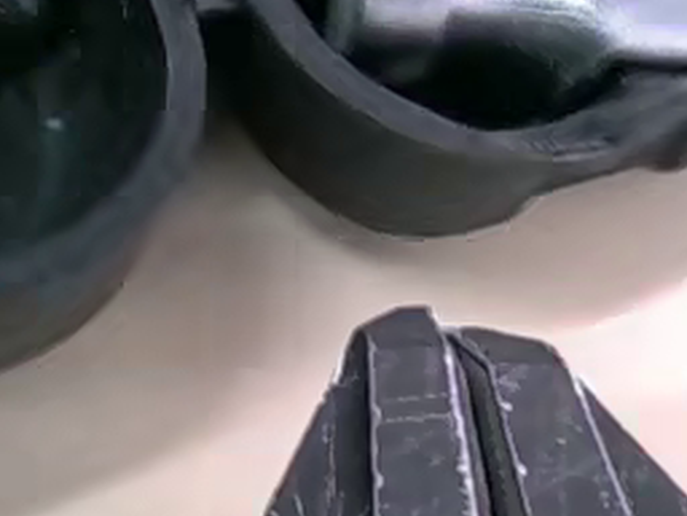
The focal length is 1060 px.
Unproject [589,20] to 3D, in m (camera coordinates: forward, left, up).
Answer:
(0.154, -0.036, 0.034)

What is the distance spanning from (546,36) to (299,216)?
43 millimetres

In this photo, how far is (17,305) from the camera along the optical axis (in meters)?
0.106

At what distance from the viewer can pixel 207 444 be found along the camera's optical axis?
13.2cm

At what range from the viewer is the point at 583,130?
0.459ft

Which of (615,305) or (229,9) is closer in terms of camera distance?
(229,9)

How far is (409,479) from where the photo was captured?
2.76 inches

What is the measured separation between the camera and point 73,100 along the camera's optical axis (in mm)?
132

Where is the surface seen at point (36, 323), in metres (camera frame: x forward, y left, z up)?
(0.115, 0.033, -0.007)

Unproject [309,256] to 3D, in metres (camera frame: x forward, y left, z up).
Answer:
(0.150, 0.004, 0.000)

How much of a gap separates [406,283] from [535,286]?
2.1cm

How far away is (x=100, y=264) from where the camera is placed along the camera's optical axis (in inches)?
4.37

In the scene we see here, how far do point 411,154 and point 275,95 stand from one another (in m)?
0.020

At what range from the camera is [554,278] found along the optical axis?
0.161 metres

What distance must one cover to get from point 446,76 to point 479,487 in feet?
0.295

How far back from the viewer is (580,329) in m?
0.157

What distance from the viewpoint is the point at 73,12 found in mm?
136

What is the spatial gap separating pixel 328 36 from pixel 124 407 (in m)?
0.055

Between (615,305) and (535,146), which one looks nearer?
(535,146)

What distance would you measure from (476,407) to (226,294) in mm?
69
